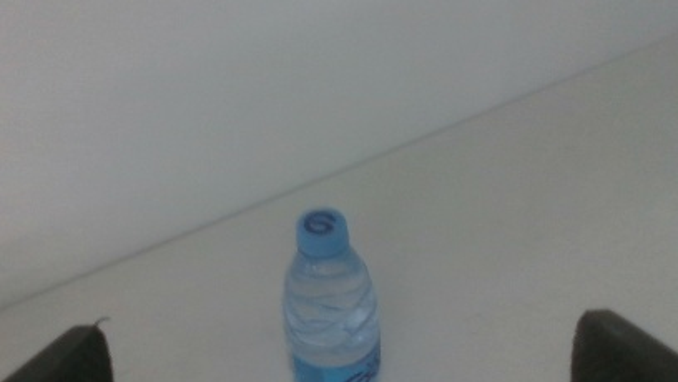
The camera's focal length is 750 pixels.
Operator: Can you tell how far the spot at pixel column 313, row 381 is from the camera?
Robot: roughly 51 centimeters
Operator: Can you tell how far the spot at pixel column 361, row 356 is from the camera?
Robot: roughly 50 centimeters
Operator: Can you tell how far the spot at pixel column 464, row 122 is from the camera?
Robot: roughly 77 centimeters
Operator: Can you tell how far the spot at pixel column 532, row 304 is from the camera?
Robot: roughly 60 centimeters
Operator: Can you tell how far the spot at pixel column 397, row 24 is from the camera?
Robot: roughly 66 centimeters
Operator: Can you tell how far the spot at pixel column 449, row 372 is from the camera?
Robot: roughly 56 centimeters
